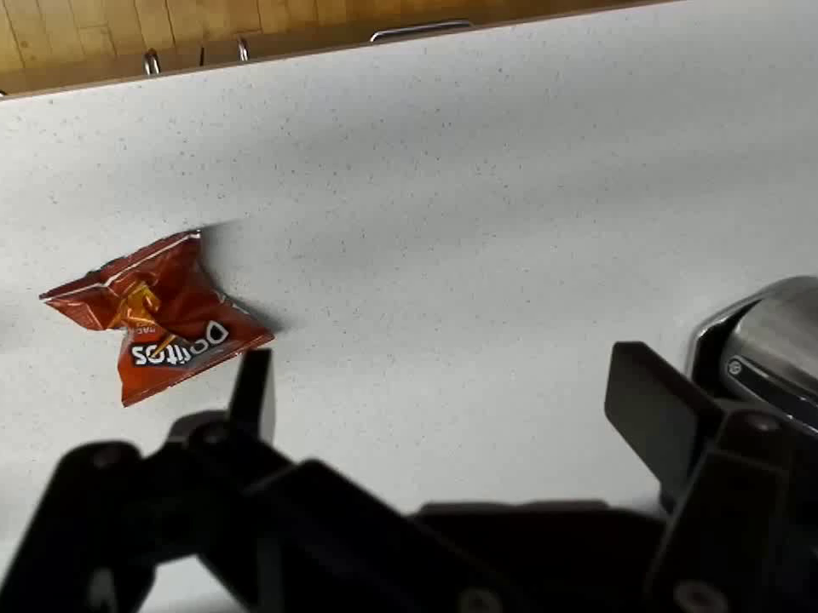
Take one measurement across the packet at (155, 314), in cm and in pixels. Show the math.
Physical size ≈ 10.8 cm
Opposite edges: (128, 256), (185, 379)
Apparent size = √((185 - 128)² + (379 - 256)²) = 136 px
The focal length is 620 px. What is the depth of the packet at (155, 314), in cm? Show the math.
Depth = focal length × physical size / apparent size = 620 × 10.8 / 136 = 49.2 cm
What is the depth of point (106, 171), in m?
0.479
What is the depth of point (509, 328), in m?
0.609
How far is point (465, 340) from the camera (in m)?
0.606
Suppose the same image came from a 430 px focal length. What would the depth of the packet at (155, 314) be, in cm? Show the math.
Depth = focal length × physical size / apparent size = 430 × 10.8 / 136 = 34.1 cm
